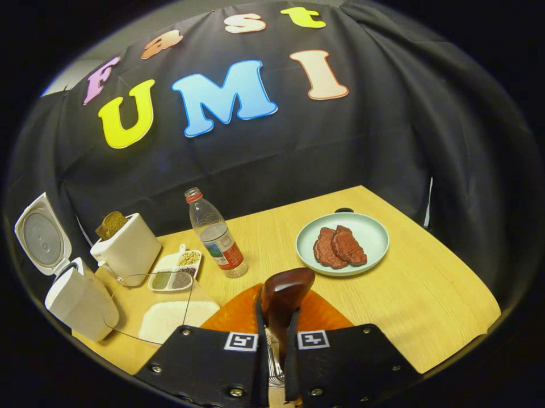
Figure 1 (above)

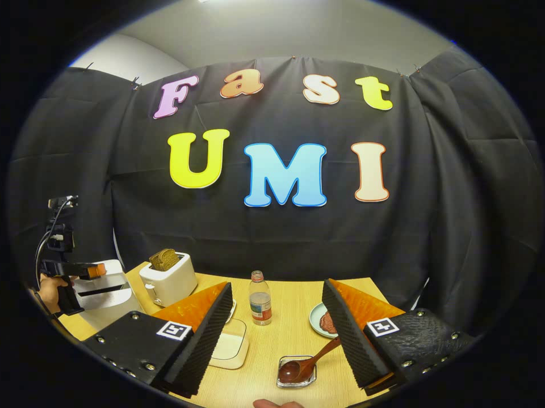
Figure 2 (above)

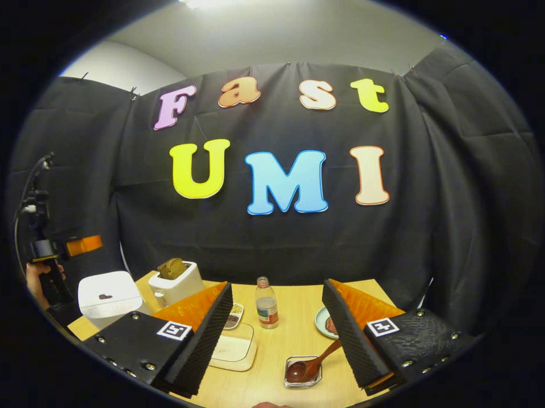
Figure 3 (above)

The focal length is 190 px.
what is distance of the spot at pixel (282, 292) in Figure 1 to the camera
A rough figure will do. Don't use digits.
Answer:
Eight centimetres
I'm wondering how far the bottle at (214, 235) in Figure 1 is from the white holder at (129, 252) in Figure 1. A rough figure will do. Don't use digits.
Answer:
Thirty-one centimetres
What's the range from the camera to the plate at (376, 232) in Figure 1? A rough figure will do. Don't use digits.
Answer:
Thirty-five centimetres
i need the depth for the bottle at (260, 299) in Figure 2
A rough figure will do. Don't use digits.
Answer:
Forty-three centimetres
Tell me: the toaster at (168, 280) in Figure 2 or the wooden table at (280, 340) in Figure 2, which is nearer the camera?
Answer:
The wooden table
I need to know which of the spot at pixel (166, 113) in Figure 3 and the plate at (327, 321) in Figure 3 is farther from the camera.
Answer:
The spot at pixel (166, 113) in Figure 3
